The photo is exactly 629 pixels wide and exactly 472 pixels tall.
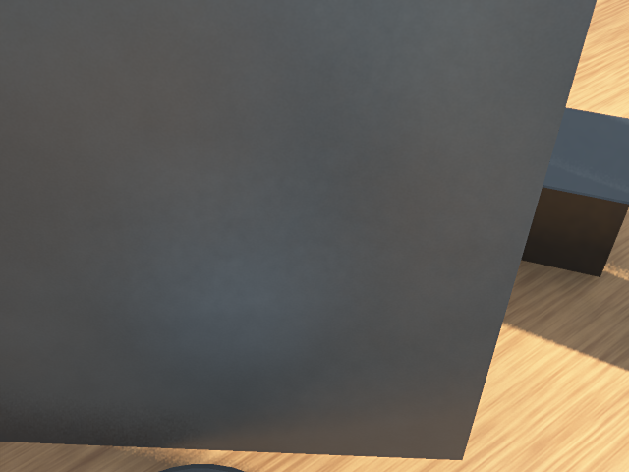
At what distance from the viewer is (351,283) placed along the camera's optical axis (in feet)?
0.785

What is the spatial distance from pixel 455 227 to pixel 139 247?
9.6 centimetres

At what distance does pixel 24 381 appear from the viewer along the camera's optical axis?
0.285 m

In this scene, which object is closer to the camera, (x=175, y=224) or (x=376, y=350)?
(x=175, y=224)

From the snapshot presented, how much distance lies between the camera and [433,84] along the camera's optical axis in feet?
0.611

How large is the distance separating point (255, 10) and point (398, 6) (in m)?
0.033

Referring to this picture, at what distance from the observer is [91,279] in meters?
0.243

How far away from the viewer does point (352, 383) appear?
0.277 meters

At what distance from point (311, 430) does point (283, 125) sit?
0.490ft

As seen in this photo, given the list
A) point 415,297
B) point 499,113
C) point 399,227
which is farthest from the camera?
point 415,297

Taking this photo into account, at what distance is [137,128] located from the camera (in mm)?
200

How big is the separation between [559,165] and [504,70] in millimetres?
201

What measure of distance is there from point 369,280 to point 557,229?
17.2cm

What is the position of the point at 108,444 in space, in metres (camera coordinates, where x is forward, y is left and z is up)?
(0.316, 0.086, -0.087)

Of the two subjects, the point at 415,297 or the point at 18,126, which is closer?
the point at 18,126

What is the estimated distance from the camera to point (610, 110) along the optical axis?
0.493 metres

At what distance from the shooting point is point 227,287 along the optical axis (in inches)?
9.56

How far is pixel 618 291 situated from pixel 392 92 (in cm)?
24.3

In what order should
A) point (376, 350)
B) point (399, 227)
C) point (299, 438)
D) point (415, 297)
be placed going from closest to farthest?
1. point (399, 227)
2. point (415, 297)
3. point (376, 350)
4. point (299, 438)

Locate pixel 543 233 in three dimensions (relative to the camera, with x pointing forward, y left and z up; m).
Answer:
(0.378, -0.115, 0.001)

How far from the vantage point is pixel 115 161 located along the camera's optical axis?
0.208 meters

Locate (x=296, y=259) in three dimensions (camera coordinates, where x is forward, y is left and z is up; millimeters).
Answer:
(232, 6, -7)

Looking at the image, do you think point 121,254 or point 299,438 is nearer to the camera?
point 121,254
